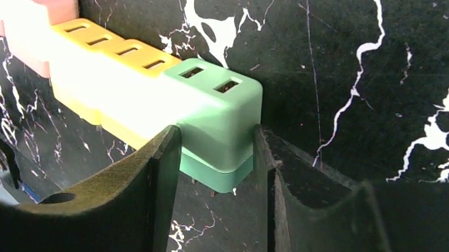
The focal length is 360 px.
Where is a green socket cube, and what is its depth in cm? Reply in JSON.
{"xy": [214, 102], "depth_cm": 13.5}
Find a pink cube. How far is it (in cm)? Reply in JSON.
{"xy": [40, 4], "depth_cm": 18.4}
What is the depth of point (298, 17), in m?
0.127
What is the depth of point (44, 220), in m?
0.044
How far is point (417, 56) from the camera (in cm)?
11.0
